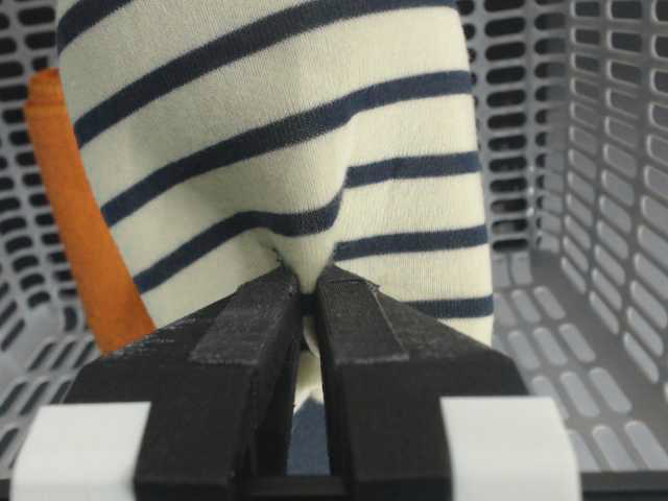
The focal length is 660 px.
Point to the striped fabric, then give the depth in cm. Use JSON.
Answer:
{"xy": [282, 136], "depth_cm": 15.9}

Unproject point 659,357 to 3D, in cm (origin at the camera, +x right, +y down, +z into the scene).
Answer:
(17.6, 5.8, 34.6)

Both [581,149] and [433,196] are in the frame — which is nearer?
[433,196]

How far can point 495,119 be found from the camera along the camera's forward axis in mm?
438

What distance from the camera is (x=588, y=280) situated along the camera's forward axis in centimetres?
41.4

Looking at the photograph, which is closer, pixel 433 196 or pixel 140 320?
pixel 433 196

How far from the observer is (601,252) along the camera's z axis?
15.71 inches

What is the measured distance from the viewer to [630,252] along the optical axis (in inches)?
13.93

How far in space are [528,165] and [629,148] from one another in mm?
100

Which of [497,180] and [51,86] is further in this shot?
[497,180]

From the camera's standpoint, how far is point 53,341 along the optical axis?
19.21 inches

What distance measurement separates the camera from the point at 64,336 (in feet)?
1.610

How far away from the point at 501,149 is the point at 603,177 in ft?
0.261

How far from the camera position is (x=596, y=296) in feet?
1.353

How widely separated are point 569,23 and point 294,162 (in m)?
0.292

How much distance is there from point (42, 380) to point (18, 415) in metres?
0.035

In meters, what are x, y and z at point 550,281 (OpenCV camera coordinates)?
(0.156, 0.024, 0.453)

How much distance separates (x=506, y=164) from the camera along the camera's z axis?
449 mm
